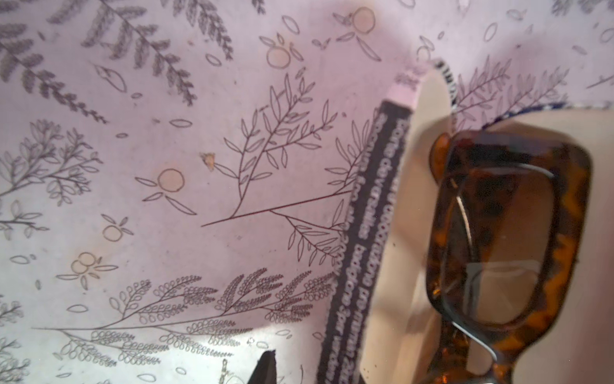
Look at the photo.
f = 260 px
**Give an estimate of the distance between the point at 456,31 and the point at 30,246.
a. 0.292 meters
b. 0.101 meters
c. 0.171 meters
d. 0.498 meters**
c. 0.171 meters

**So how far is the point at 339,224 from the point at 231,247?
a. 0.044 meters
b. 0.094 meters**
a. 0.044 meters

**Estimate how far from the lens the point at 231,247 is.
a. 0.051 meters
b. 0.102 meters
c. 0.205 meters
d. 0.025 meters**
b. 0.102 meters

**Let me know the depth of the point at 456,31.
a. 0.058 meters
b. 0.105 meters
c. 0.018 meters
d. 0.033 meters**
b. 0.105 meters

